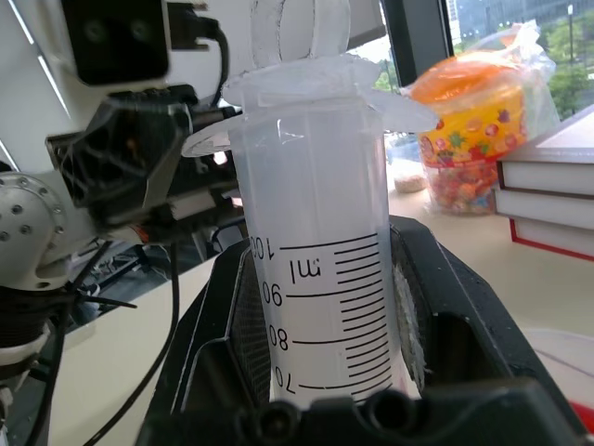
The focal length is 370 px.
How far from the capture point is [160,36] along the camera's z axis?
0.13 metres

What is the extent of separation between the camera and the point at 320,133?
0.238ft

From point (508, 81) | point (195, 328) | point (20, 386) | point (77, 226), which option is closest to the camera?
point (195, 328)

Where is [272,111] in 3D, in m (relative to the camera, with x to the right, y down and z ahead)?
(-0.004, -0.022, 0.073)

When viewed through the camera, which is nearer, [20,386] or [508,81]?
[20,386]

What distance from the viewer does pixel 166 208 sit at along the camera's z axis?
127 millimetres

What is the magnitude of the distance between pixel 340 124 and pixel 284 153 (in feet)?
0.04

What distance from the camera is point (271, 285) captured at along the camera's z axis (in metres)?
0.08

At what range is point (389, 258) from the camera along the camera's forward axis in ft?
0.27

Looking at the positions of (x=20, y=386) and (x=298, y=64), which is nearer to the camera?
(x=298, y=64)

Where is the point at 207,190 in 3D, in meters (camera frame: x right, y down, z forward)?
(-0.029, -0.011, 0.126)

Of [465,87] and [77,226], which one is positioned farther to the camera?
[465,87]

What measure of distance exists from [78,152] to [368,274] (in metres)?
0.10

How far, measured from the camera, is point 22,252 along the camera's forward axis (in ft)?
0.63

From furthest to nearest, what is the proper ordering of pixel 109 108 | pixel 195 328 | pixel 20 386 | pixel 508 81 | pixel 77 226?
1. pixel 508 81
2. pixel 20 386
3. pixel 77 226
4. pixel 109 108
5. pixel 195 328

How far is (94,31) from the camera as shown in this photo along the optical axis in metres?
0.12

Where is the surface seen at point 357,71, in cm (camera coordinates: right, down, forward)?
(1.3, -3.1, 7.5)

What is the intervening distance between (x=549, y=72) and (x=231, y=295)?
0.51 m

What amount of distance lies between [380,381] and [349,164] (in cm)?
4.9

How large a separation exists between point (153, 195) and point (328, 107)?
2.72 inches

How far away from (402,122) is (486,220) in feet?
1.49

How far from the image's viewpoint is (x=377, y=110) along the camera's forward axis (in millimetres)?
78

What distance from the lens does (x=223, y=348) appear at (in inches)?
2.43
